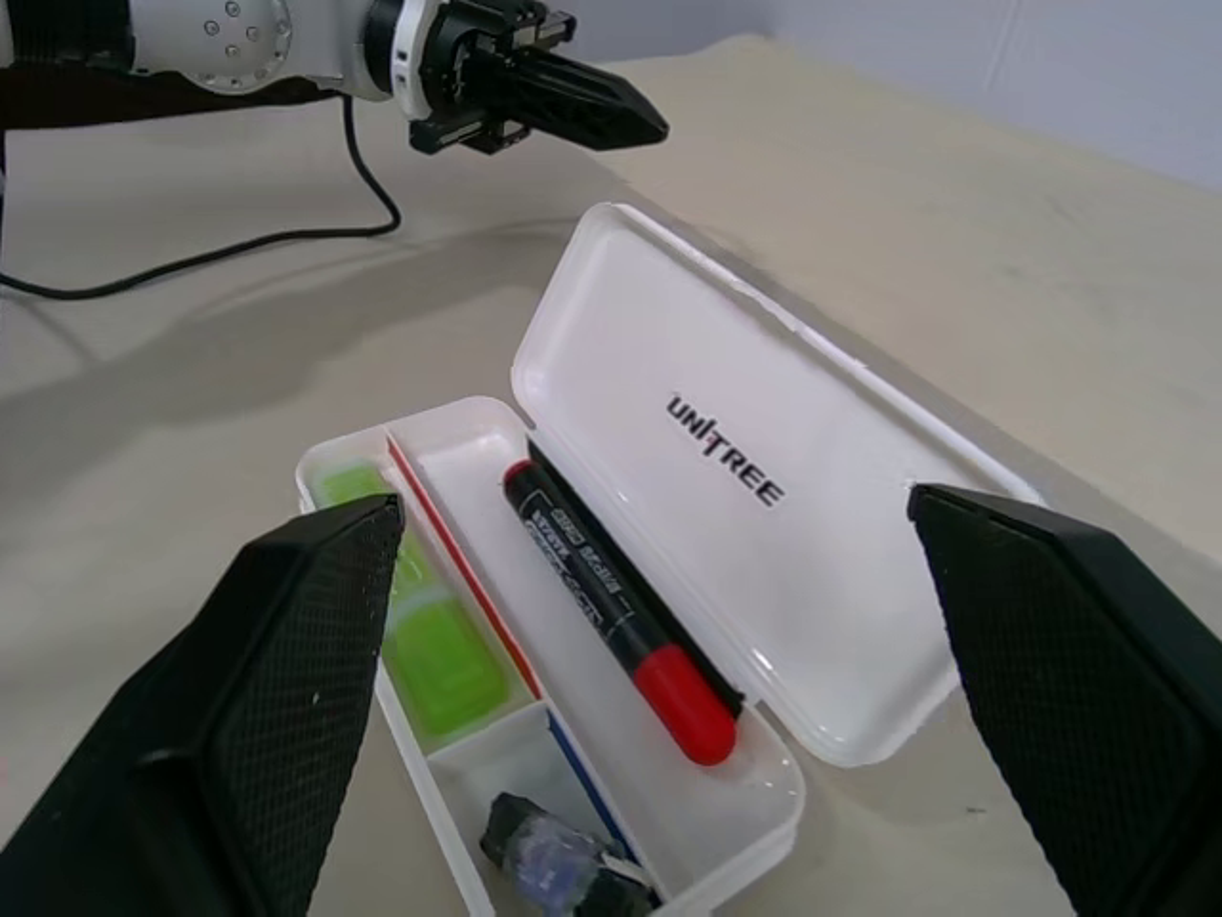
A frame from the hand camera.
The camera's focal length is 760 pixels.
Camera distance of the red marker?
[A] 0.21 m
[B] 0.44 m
A
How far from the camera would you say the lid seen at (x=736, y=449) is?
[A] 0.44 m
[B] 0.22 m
B
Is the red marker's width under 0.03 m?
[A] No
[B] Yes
B
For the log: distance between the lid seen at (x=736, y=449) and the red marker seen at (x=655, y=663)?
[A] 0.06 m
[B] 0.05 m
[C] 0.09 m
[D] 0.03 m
A
